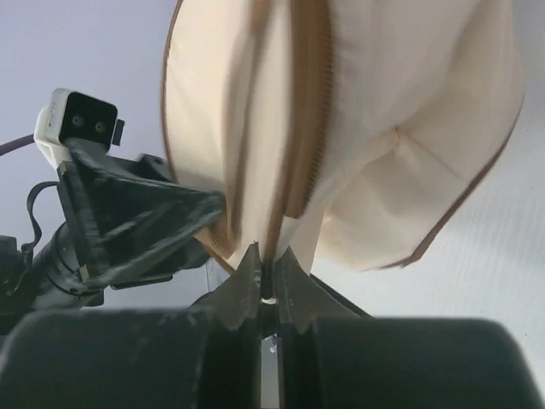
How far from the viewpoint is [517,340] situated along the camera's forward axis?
0.788 ft

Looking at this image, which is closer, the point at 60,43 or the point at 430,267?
the point at 430,267

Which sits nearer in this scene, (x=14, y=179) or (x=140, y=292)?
(x=14, y=179)

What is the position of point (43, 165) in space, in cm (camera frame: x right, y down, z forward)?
(-37.9, -6.6, 54.2)

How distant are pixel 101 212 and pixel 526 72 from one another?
27.7 cm

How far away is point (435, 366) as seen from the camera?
3.0cm

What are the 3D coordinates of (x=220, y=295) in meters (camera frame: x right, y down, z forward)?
(-0.014, 0.023, 0.086)

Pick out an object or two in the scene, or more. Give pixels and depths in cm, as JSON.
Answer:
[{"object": "brown zip", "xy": [306, 128], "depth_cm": 11.0}]

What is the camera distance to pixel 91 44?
20.87 inches

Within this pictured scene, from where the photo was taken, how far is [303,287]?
0.298ft

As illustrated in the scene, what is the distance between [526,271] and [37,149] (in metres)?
0.646

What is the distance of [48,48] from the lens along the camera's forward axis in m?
0.500

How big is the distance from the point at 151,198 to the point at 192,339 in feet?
0.568

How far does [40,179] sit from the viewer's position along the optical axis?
54.4cm

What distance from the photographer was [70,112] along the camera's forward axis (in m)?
0.244

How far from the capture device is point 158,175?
25.1 centimetres

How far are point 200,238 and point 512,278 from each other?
0.220m

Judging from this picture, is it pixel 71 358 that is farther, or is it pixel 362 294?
pixel 362 294
